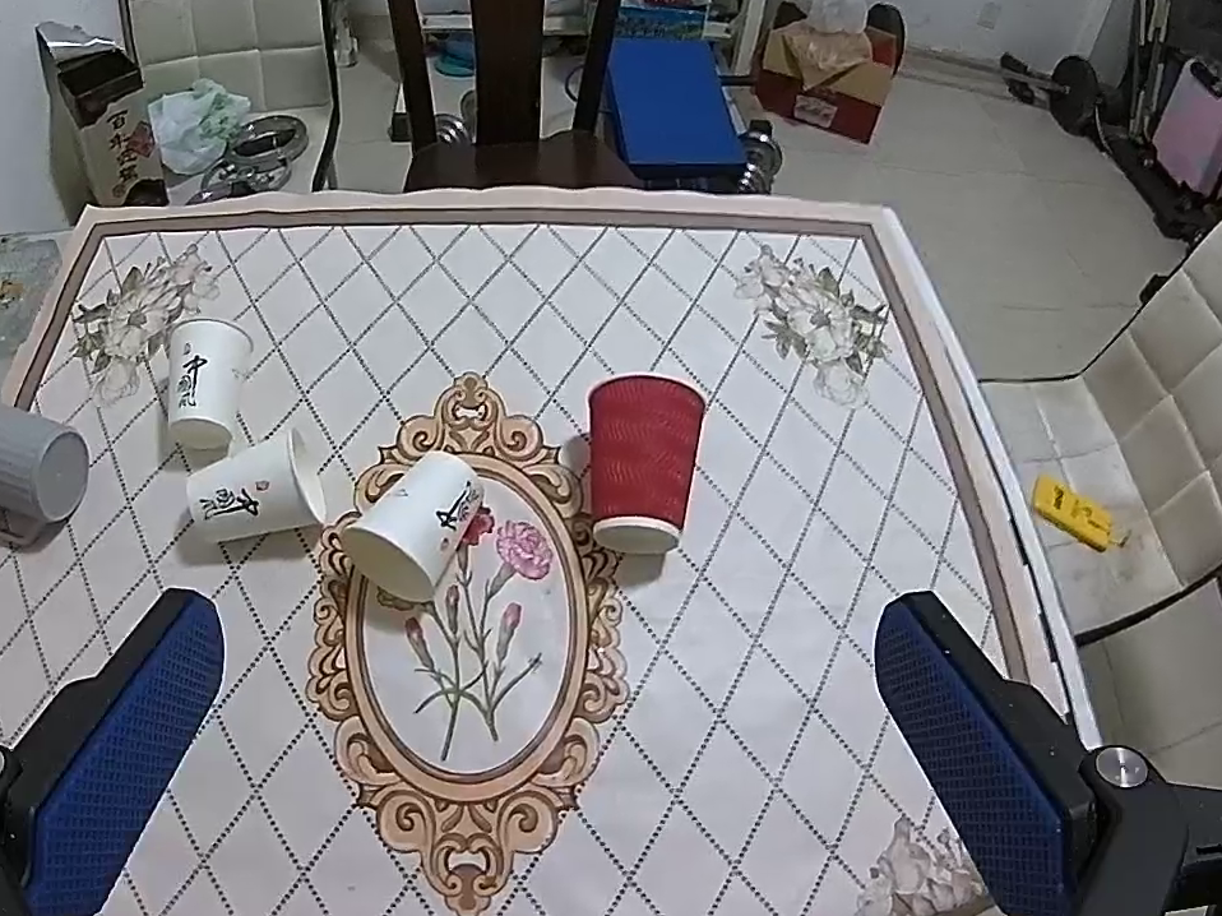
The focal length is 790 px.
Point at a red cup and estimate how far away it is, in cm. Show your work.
Location: (642, 417)
Endpoints: (639, 552), (648, 374)
Size in pixels = √((648 − 639)² + (552 − 374)²) = 178 px
Physical size ≈ 12.2 cm
Distance from the camera = focal length × physical size / size in pixels = 790 × 12.2 / 178 = 54.1 cm
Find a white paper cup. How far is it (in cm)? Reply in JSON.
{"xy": [267, 486], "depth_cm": 49.9}
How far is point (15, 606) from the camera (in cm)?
48.1
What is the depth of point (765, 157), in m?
1.891
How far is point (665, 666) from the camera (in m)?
0.495
